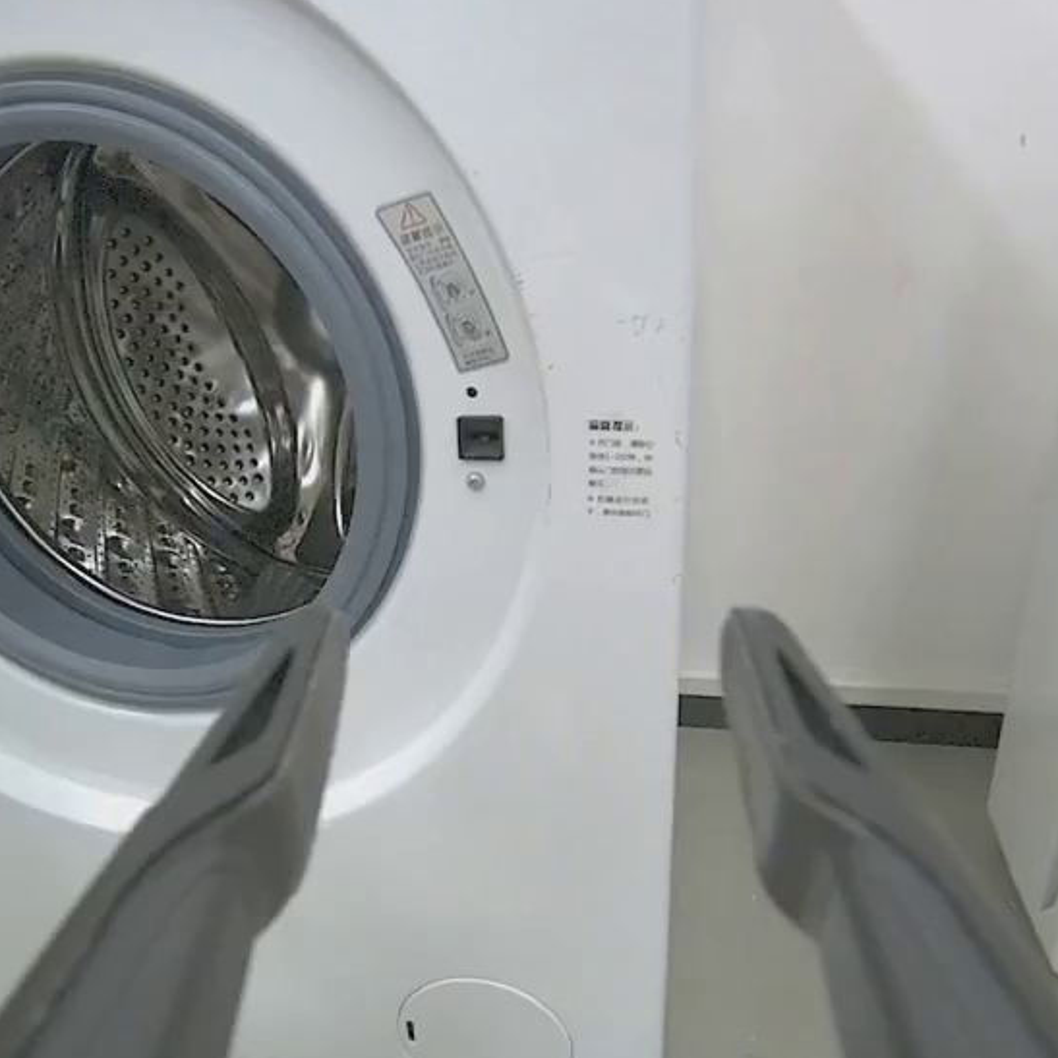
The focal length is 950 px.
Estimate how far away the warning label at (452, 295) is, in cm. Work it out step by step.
Physical size ≈ 8.1 cm
Endpoints: (402, 199), (489, 365)
Apparent size = √((489 − 402)² + (365 − 199)²) = 187 px
Depth = focal length × physical size / apparent size = 950 × 8.1 / 187 = 41.1 cm
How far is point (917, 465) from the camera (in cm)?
90.3
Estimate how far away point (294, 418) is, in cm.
85.5
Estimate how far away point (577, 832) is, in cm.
51.9
